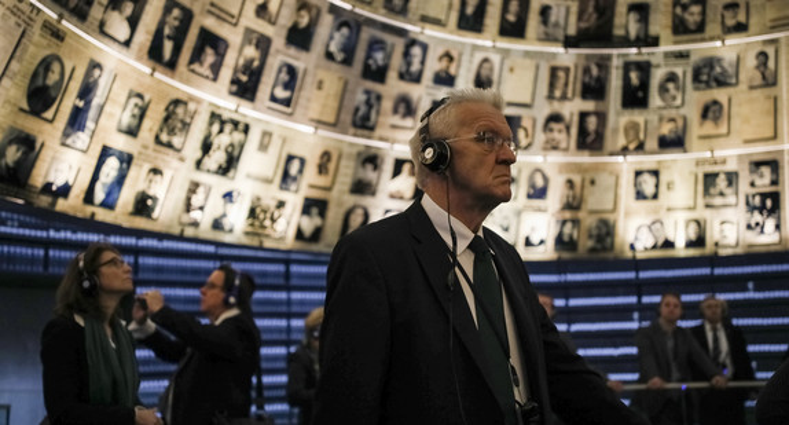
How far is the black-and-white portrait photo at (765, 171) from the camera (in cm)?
1005.5
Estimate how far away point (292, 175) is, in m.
9.65
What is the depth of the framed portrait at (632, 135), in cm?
1044.5
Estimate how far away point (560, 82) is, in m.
10.57
